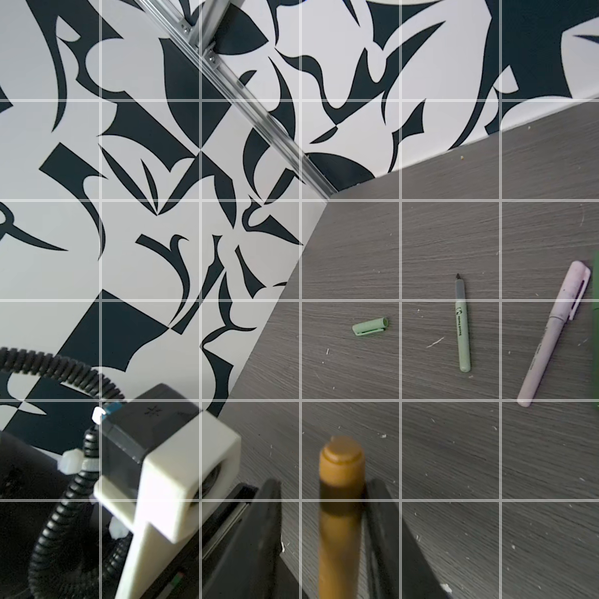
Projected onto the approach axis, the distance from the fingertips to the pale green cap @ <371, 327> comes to 34.8 cm.
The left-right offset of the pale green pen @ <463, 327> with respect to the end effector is 15.6 cm to the right.
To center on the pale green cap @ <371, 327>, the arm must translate right.
